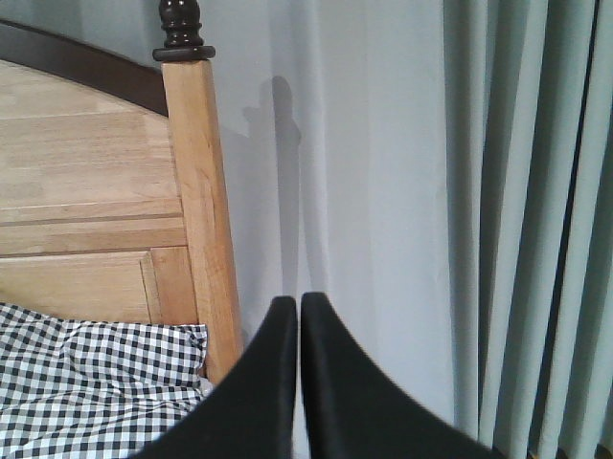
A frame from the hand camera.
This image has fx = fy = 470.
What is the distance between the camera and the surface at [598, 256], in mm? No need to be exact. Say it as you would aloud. one thousand sixteen millimetres
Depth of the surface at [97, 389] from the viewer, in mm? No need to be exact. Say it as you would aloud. seven hundred thirty-seven millimetres
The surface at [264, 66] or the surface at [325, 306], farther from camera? the surface at [264, 66]
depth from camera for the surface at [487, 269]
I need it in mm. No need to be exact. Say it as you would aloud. nine hundred ninety-eight millimetres
